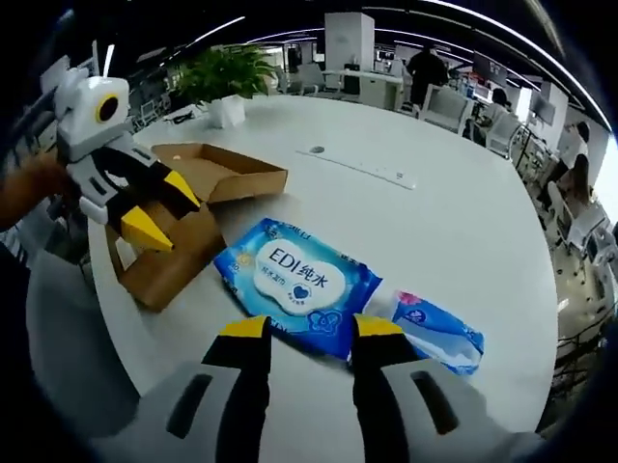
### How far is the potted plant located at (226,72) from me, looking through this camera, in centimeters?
Roughly 51.6cm from the viewpoint.

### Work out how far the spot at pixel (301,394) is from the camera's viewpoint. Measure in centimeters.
About 16.1cm.

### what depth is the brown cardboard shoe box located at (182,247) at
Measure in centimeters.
Roughly 22.1cm.

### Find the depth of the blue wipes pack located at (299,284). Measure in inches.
I'd say 8.5in.

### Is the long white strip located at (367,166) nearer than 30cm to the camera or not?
nope

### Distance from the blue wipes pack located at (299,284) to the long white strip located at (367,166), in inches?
13.0in or so.

